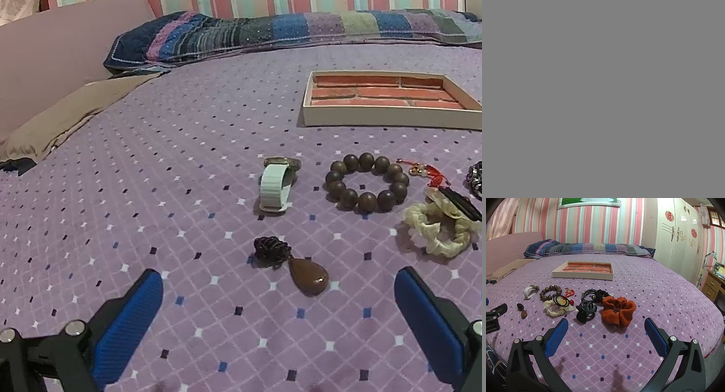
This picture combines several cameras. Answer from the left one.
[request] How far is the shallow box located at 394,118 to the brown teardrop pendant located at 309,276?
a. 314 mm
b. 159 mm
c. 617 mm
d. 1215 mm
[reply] a
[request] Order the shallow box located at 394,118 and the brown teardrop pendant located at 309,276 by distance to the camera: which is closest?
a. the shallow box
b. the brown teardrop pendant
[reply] b
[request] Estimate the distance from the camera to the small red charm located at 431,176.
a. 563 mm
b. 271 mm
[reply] b
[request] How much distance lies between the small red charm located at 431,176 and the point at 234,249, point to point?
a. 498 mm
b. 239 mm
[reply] b
